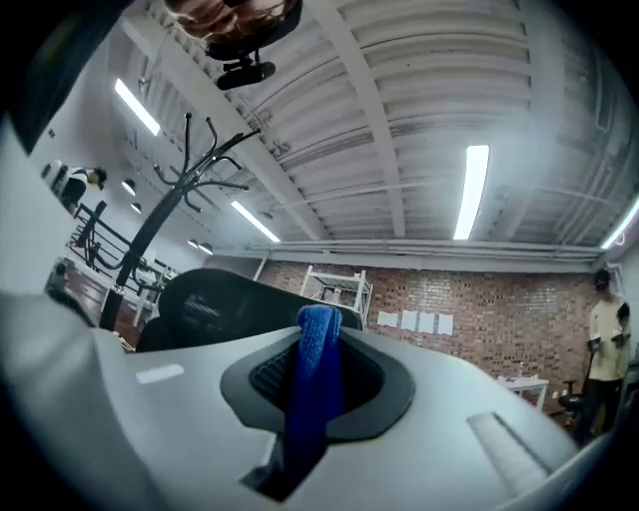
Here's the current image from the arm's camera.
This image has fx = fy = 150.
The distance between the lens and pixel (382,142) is 48 in.
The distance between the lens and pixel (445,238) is 85 in.
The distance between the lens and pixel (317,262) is 140 in.
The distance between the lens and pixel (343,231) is 124 in.
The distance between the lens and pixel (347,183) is 82 in.
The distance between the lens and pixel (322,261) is 136 in.
